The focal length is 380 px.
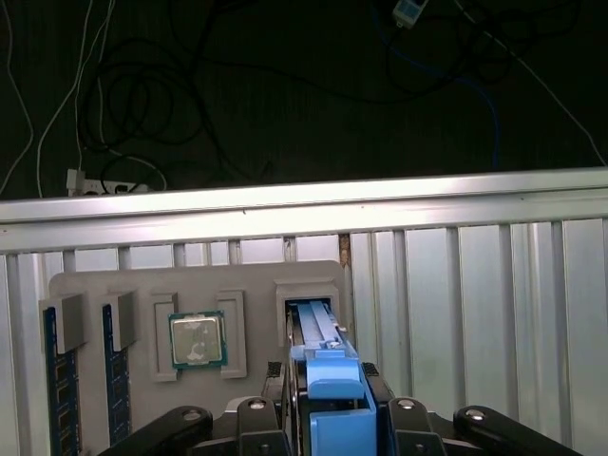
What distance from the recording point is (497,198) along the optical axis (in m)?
0.276

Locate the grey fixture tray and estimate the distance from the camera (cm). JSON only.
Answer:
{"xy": [134, 286], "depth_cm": 26.0}

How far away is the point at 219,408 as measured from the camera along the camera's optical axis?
26.3cm

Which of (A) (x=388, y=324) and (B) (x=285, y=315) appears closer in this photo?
(B) (x=285, y=315)

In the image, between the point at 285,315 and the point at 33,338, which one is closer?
the point at 285,315

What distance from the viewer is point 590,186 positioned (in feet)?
0.907

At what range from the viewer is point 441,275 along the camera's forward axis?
0.276 meters

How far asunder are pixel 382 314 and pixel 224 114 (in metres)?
0.955

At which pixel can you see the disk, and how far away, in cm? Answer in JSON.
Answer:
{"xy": [332, 375], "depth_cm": 11.7}

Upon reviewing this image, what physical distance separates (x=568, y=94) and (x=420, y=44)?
0.478 metres

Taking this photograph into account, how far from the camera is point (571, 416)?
28.0 centimetres

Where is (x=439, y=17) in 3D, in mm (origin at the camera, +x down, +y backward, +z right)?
(-638, -1100, 400)

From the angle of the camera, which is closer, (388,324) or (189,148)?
(388,324)

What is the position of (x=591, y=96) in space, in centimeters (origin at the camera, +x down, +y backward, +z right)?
(-41.4, -112.7, 87.1)

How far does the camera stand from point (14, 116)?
1089 millimetres

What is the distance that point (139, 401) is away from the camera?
0.857 feet

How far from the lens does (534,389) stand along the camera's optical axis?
0.916 ft

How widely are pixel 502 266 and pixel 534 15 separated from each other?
1.197m

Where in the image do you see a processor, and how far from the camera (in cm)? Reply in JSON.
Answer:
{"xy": [198, 338], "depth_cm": 25.0}

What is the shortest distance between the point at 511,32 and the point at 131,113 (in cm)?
115.0
